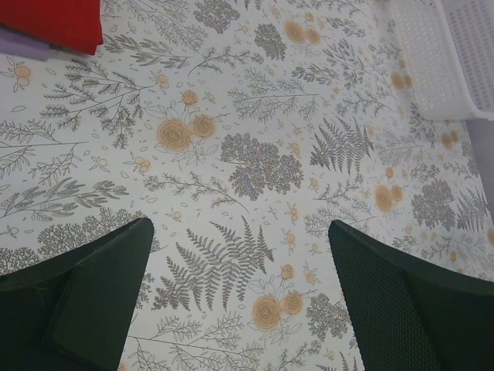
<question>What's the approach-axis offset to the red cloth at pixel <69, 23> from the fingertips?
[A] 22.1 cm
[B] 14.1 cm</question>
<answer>[A] 22.1 cm</answer>
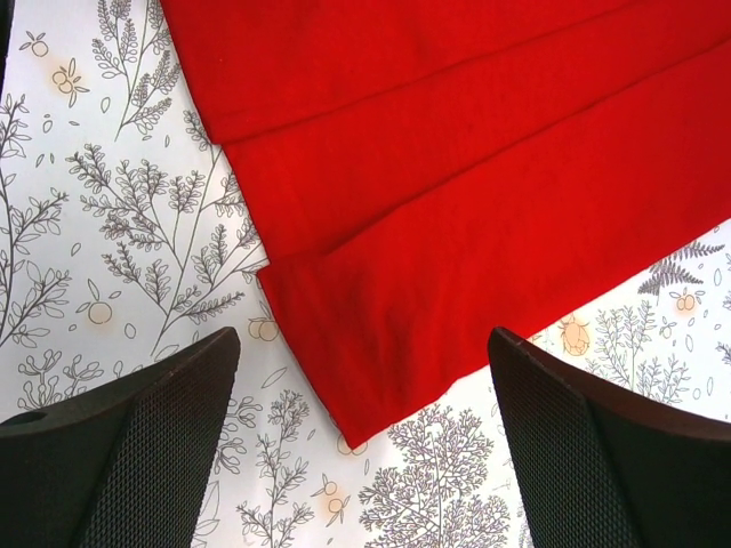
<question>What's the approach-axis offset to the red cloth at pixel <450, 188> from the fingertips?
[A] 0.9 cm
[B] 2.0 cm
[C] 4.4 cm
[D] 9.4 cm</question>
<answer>[D] 9.4 cm</answer>
